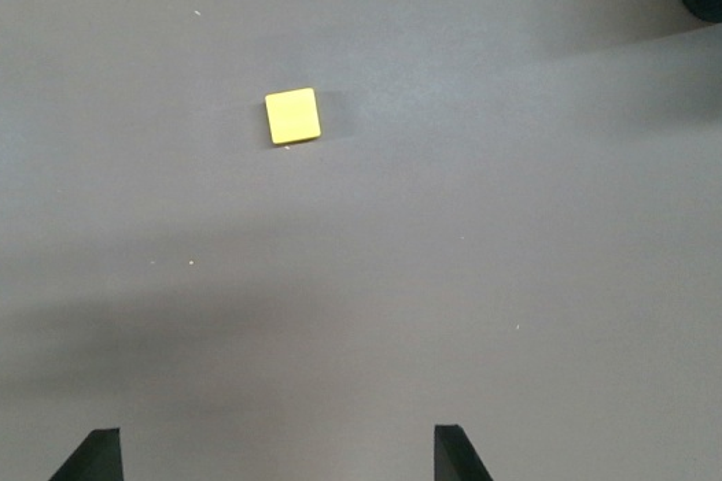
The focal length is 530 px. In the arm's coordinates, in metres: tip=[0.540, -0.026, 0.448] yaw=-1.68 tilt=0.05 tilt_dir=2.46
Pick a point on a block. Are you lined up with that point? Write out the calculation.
Block: at (293, 117)
Spot straight below the gripper: (311, 232)
Error right in the picture ≈ -0.016 m
Error up in the picture ≈ 0.126 m
Picture right, in the arm's axes = (cos(yaw), sin(yaw)) = (cos(-1.68), sin(-1.68)) = (-0.109, -0.994)
Picture up, in the arm's axes = (-sin(yaw), cos(yaw)) = (0.994, -0.109)
Move = error right × picture right + error up × picture up = -0.016 × (-0.109, -0.994) + 0.126 × (0.994, -0.109) = (0.127, 0.002) m
New position = tip + move = (0.540, -0.026) + (0.127, 0.002) = (0.667, -0.024) m
Distance to move = √(0.127² + 0.002²) = 0.127 m
Lined up (within 0.02 m)? 0.127 ≥ 0.02, so no
